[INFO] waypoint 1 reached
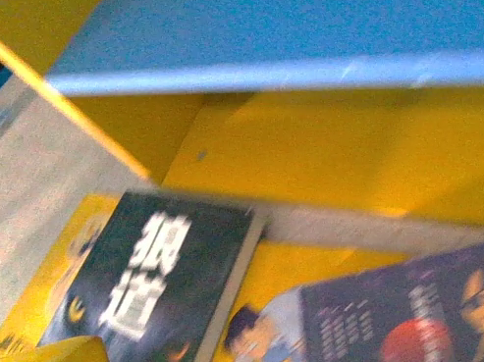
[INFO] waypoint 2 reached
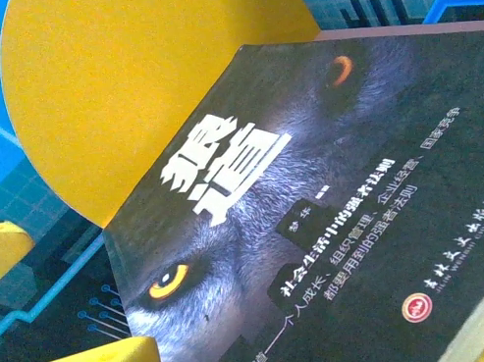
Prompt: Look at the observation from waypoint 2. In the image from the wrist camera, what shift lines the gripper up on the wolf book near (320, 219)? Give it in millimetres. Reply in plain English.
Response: Correction is 7 mm right and 20 mm up.

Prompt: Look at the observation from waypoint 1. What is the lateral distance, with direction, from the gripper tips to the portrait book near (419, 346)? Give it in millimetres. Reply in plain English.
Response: That's 65 mm right.

